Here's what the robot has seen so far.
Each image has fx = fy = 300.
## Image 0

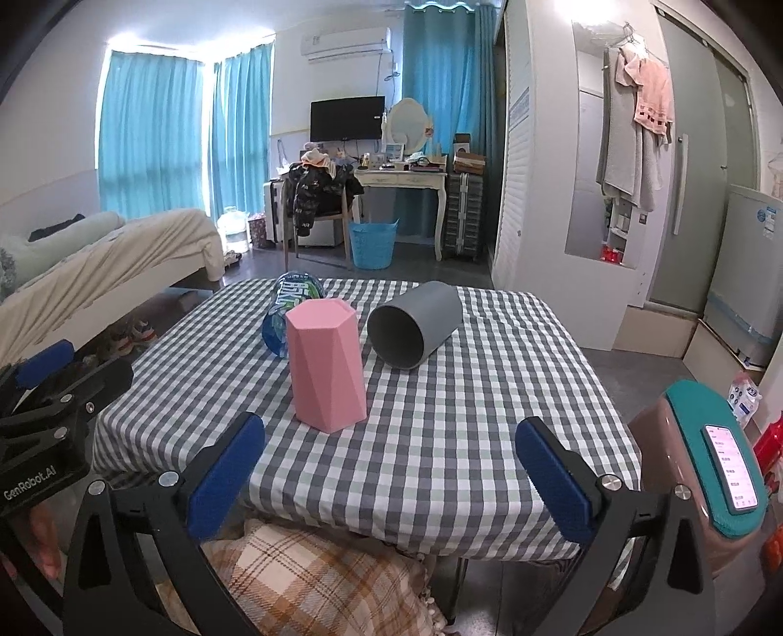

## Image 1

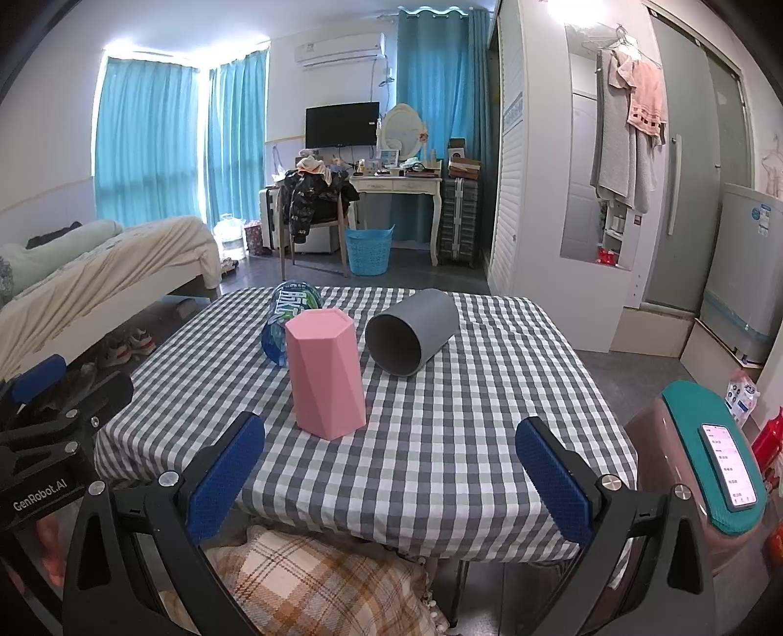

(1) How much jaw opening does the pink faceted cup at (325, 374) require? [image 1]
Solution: 2.2 inches
